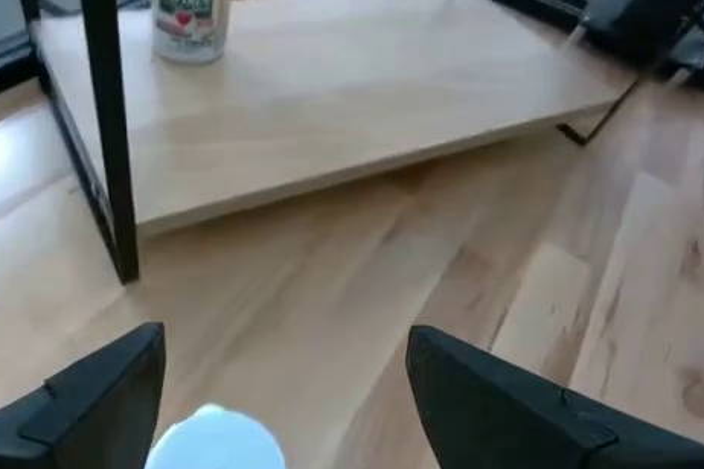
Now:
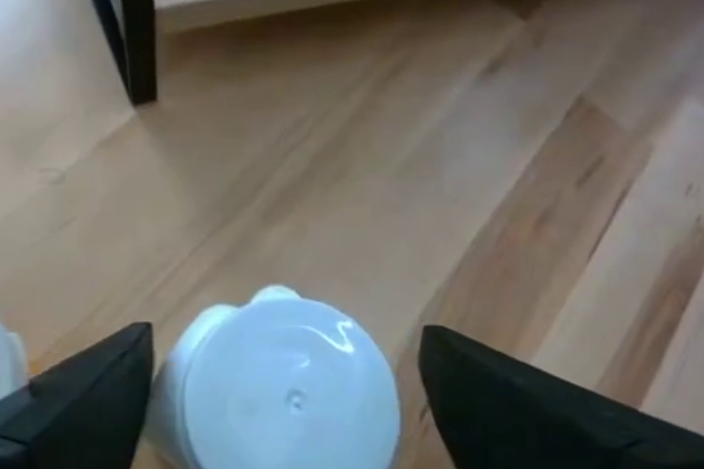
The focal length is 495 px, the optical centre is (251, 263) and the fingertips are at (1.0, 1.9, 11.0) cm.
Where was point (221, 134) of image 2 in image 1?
[189, 300]
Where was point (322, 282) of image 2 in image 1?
[266, 409]
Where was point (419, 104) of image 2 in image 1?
[337, 266]
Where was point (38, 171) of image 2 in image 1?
[54, 337]
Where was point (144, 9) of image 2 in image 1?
[127, 226]
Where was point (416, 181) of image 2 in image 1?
[337, 324]
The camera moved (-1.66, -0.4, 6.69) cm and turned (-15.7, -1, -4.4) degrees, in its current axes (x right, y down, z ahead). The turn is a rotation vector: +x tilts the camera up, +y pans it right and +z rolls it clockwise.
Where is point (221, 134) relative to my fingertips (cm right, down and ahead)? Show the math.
In image 1: (189, 300)
Lens distortion: small
Without the rotation = (189, 300) rotated by (15.7, 1, 4.4) degrees = (199, 158)
Parallax in y = 158 - 134 = 24 px
Pixels from centre = 158 - 263 = -105 px
Depth = (focal length * move down - pixels from centre * move ahead) / parallax = (495 * (-0.4) - (-105) * 6.69) / 24 = (-198 - (-702.45)) / 24 = 504.45 / 24 = 21.0 cm
Right of the camera = (x - centre x) * depth / focal length = (221 - 251) * 21.0 / 495 = -1.3 cm
Down from the camera = (y - centre y) * depth / focal length = (134 - 263) * 21.0 / 495 = -5.5 cm
Offset = (right, down, depth) - fingertips = (-1.3, -5.5, 21.0) - (1.0, 1.9, 11.0) = (-2.3, -7.4, 10.0) cm
Would closing now pinch that exact spot? no
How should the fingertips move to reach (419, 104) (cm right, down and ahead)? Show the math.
In image 1: (337, 266)
Lens distortion: small
Without the rotation = (337, 266) rotated by (15.7, 1, 4.4) degrees = (354, 134)
Parallax in x = 354 - 419 = -65 px
Pixels from centre = 354 - 251 = 103 px
Depth = (focal length * move right - pixels from centre * move ahead) / parallax = (495 * (-1.66) - 103 * 6.69) / (-65) = (-821.7 - 689.07) / (-65) = -1510.77 / (-65) = 23.2 cm
Right of the camera = (x - centre x) * depth / focal length = (419 - 251) * 23.2 / 495 = 7.9 cm
Down from the camera = (y - centre y) * depth / focal length = (104 - 263) * 23.2 / 495 = -7.5 cm
Offset = (right, down, depth) - fingertips = (7.9, -7.5, 23.2) - (1.0, 1.9, 11.0) = (6.9, -9.4, 12.2) cm
Would closing now pinch that exact spot? no
